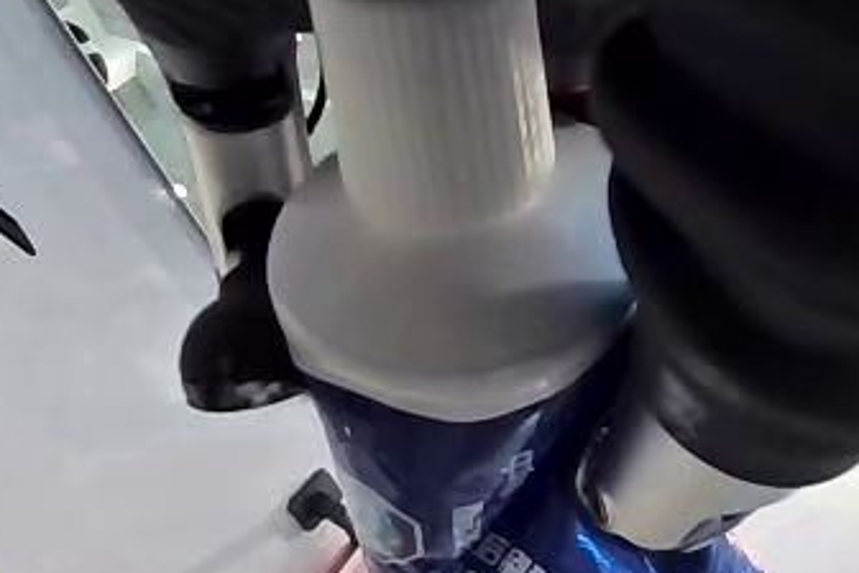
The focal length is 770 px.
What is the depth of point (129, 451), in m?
0.623
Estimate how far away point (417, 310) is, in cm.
8.4
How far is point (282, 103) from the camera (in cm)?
10.1
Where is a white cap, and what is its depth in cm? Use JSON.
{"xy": [428, 31], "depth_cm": 7.0}
